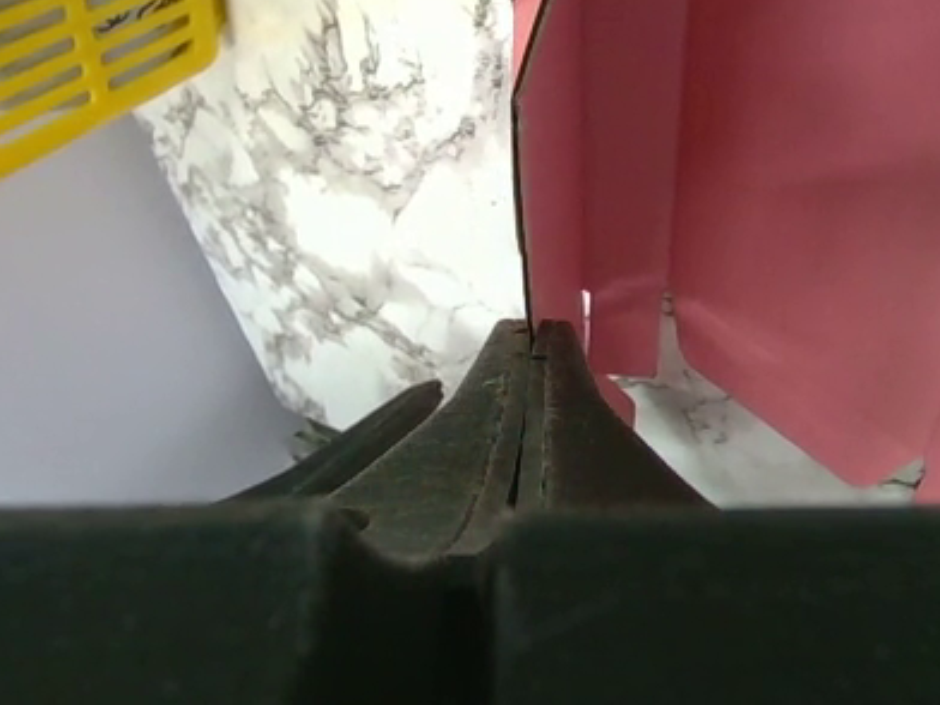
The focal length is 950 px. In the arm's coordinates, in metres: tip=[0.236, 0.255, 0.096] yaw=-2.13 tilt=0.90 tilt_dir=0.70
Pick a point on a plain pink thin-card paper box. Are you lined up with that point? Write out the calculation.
Plain pink thin-card paper box: at (840, 97)
Spot straight below the gripper: (853, 163)
Error right in the image ≈ -0.006 m
Error up in the image ≈ 0.013 m
Image right, in the arm's axes = (cos(yaw), sin(yaw)) = (cos(-2.13), sin(-2.13)) = (-0.531, -0.848)
Image up, in the arm's axes = (-sin(yaw), cos(yaw)) = (0.848, -0.531)
Move = error right * image right + error up * image up = -0.006 * (-0.531, -0.848) + 0.013 * (0.848, -0.531) = (0.014, -0.002) m
New position = tip + move = (0.236, 0.255) + (0.014, -0.002) = (0.250, 0.253) m
Distance to move = sqrt(0.014^2 + (-0.002)^2) = 0.014 m
Lined up (within 0.02 m)? 0.014 < 0.02, so yes
